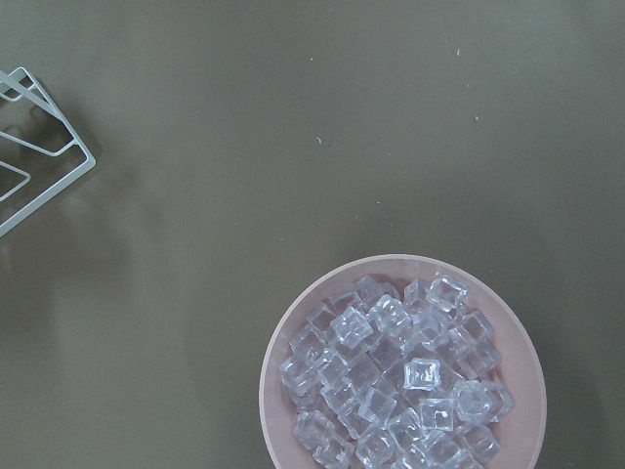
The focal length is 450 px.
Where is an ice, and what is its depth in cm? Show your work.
Position in the image: (422, 371)
Edge pixels: (404, 374), (438, 374)
Size in pixels = 438 - 404 = 34 px
Physical size: about 2.6 cm
Depth = focal length * physical size / size in pixels = 450 * 2.6 / 34 = 34.4 cm
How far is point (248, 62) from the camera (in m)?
0.46
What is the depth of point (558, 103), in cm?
43.9
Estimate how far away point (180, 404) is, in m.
0.41
